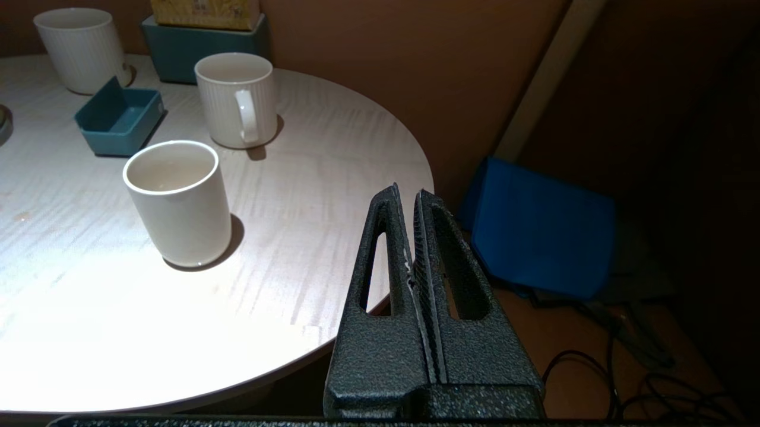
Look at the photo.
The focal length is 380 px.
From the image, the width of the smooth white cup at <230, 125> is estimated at 9.2 cm.
